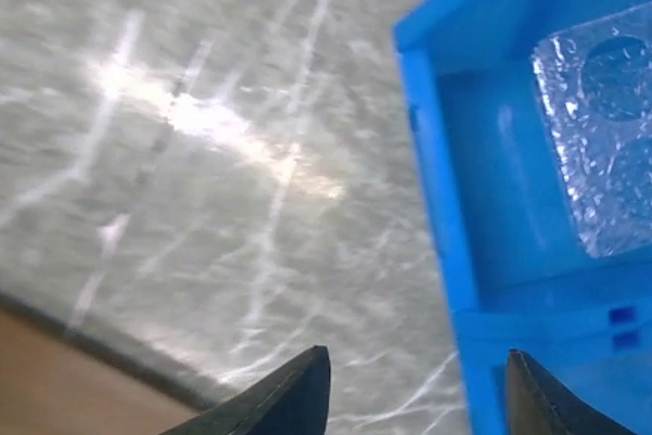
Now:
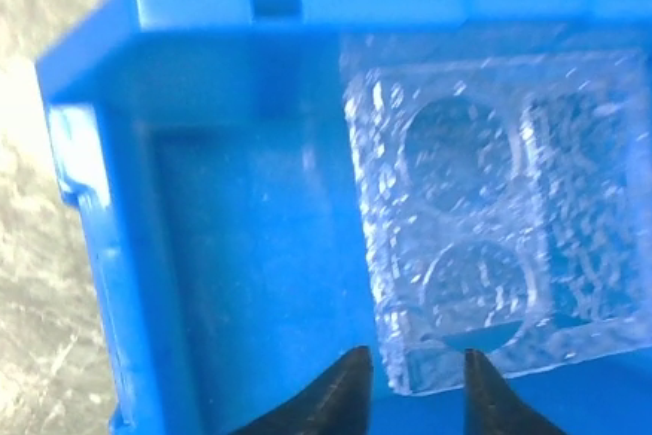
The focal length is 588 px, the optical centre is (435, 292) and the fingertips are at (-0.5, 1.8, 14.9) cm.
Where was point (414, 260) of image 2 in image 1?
[599, 158]
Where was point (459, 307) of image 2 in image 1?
[636, 187]
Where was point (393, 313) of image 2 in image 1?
[588, 198]
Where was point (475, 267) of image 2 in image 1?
[644, 156]
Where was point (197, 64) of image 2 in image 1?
[495, 11]
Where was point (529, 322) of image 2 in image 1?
out of view
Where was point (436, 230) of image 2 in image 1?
[612, 134]
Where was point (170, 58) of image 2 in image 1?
[482, 11]
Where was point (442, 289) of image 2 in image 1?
[622, 175]
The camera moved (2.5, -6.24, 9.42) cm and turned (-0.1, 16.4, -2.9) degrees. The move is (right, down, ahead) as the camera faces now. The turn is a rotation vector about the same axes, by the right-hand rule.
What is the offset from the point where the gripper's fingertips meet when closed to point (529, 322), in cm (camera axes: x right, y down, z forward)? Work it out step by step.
In image 1: out of view, so can't triangulate
Depth ≈ 19.2 cm
Right of the camera = (x − centre x) × depth / focal length = (529 − 435) × 19.2 / 588 = 3.1 cm
Down from the camera = (y − centre y) × depth / focal length = (322 − 292) × 19.2 / 588 = 1.0 cm
From the fingertips = (right, down, depth) − fingertips = (3.1, 1.0, 19.2) − (-0.5, 1.8, 14.9) = (3.6, -0.8, 4.3) cm
Would closing now pinch that exact spot? no
